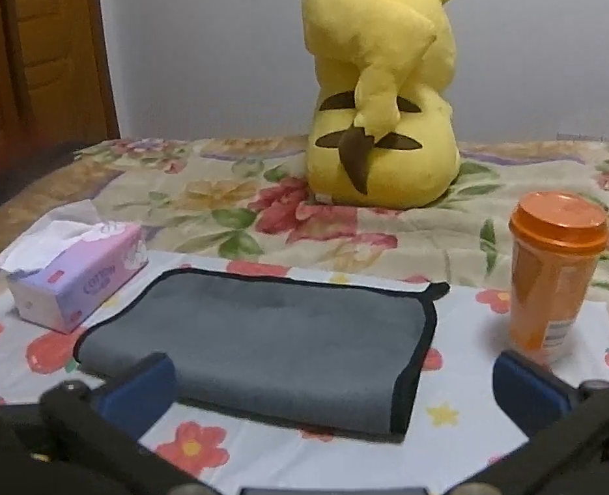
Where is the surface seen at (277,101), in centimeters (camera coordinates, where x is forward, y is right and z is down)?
(177.3, -10.6, -55.4)

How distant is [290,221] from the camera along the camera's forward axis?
70.3cm

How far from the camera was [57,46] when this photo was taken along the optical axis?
159.4cm

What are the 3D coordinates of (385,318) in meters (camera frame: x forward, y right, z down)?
(0.433, 0.073, 0.065)

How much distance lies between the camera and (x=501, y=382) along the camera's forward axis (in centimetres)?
12.2

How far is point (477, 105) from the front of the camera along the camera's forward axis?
1.554 m

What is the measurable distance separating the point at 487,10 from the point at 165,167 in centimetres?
116.7

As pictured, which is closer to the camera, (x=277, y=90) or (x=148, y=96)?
(x=277, y=90)

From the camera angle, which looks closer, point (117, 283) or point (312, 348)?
point (312, 348)

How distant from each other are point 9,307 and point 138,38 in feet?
5.405

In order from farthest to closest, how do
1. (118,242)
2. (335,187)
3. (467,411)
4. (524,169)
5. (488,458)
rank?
(524,169) > (335,187) > (118,242) > (467,411) > (488,458)

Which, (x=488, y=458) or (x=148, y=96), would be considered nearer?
(x=488, y=458)

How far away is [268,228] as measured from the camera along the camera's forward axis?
69.4 cm

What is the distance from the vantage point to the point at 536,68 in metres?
1.423

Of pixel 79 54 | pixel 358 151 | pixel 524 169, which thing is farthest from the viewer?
pixel 79 54

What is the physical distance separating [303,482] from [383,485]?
0.173ft

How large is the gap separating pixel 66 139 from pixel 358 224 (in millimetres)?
1526

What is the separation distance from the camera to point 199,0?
5.449 feet

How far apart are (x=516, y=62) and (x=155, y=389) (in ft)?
5.439

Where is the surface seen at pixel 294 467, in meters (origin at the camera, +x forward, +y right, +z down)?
(0.308, -0.008, 0.151)

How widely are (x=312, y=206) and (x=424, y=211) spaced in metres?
0.164

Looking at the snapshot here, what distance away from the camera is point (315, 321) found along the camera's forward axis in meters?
0.438

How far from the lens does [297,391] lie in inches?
13.58
